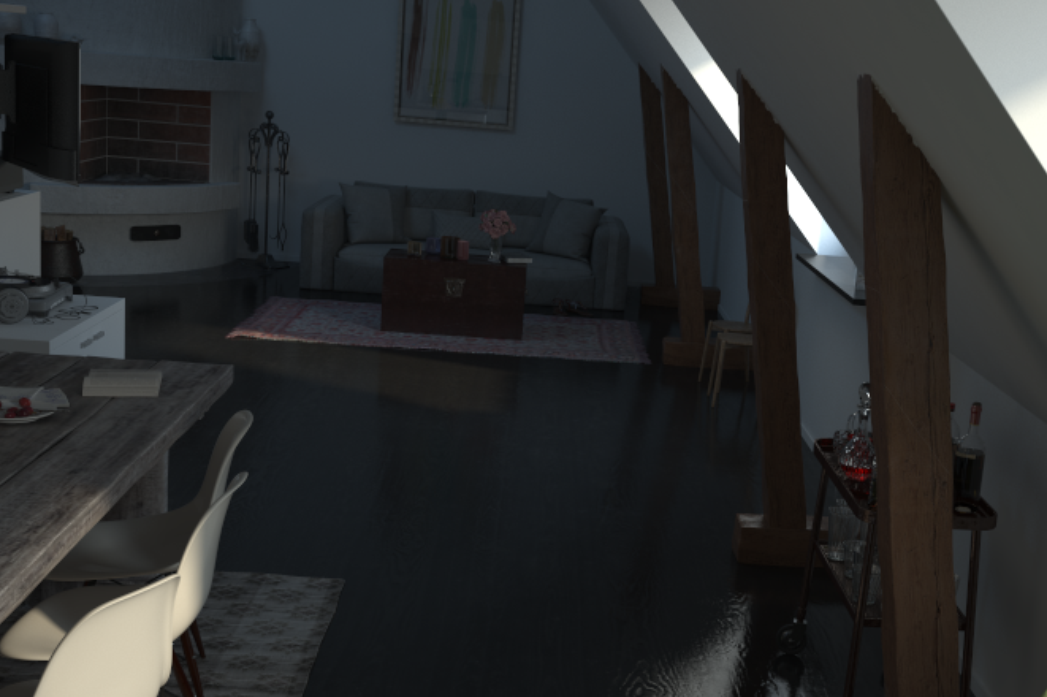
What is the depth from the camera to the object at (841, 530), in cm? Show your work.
Edge pixels: (838, 499), (836, 561)
Physical size across the line of sight ≈ 19.2 cm
Size in pixels = √((838 - 836)² + (561 - 499)²) = 62 px
Focal length ≈ 1400 px
Distance = focal length × physical size / size in pixels = 1400 × 19.2 / 62 = 433.5 cm
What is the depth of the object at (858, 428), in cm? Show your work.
Edge pixels: (860, 385), (866, 482)
Physical size across the line of sight ≈ 28.7 cm
Size in pixels = √((866 - 860)² + (482 - 385)²) = 97 px
Distance = focal length × physical size / size in pixels = 1400 × 28.7 / 97 = 414.2 cm
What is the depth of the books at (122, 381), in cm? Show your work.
Edge pixels: (83, 382), (160, 383)
Physical size across the line of sight ≈ 22.9 cm
Size in pixels = √((160 - 83)² + (383 - 382)²) = 77 px
Distance = focal length × physical size / size in pixels = 1400 × 22.9 / 77 = 416.4 cm
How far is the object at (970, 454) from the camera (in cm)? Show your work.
Edge pixels: (973, 402), (973, 503)
Physical size across the line of sight ≈ 28.0 cm
Size in pixels = 503 - 402 = 101 px
Distance = focal length × physical size / size in pixels = 1400 × 28.0 / 101 = 388.1 cm
